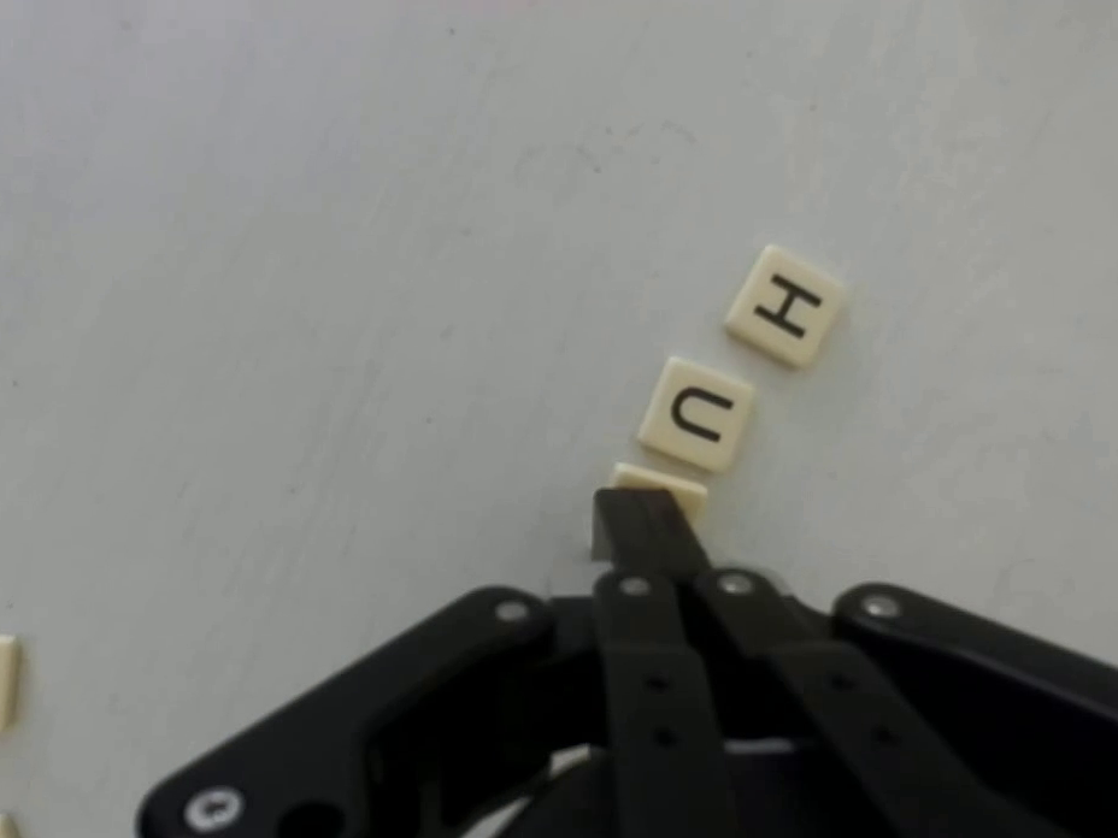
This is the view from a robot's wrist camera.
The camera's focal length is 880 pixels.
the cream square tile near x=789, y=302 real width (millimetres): 19
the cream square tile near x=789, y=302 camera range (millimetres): 180
